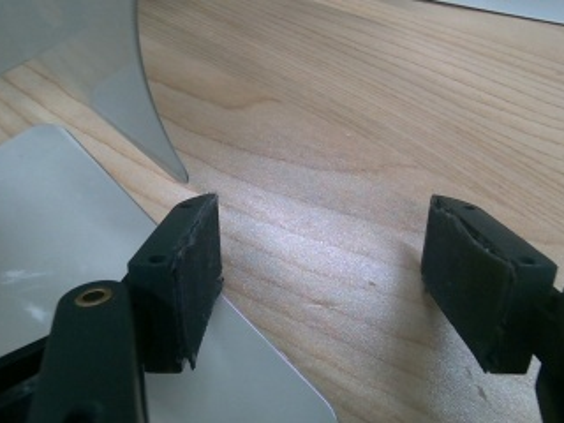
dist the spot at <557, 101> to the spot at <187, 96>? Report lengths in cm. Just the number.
13.6
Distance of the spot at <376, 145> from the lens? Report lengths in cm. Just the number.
12.9
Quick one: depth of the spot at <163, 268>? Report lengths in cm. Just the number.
6.4
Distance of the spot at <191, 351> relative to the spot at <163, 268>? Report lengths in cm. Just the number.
1.8
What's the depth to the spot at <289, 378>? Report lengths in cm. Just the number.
9.4
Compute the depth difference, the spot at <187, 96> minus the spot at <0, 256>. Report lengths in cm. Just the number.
3.0
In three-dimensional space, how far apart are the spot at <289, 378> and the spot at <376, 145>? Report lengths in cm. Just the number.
7.8
